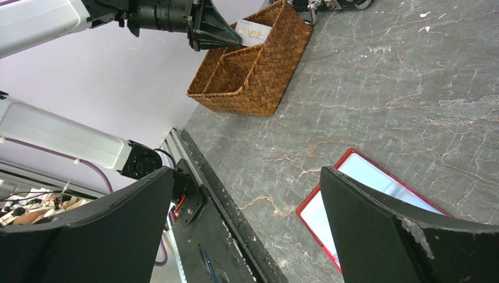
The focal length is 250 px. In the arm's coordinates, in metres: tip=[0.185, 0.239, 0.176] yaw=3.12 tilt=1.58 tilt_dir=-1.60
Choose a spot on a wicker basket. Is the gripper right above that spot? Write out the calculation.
Wicker basket: at (224, 82)
Where the gripper would land: (372, 240)
Error right in the picture ≈ -0.182 m
Error up in the picture ≈ 0.365 m
Picture right, in the arm's axes = (cos(yaw), sin(yaw)) = (cos(3.12), sin(3.12)) = (-1.000, 0.022)
Picture up, in the arm's axes = (-sin(yaw), cos(yaw)) = (-0.022, -1.000)
Move = error right × picture right + error up × picture up = -0.182 × (-1.000, 0.022) + 0.365 × (-0.022, -1.000) = (0.174, -0.369) m
New position = tip + move = (0.185, 0.239) + (0.174, -0.369) = (0.359, -0.130) m
Distance to move = √(0.174² + (-0.369)²) = 0.408 m
Lined up (within 0.02 m)? 0.408 ≥ 0.02, so no
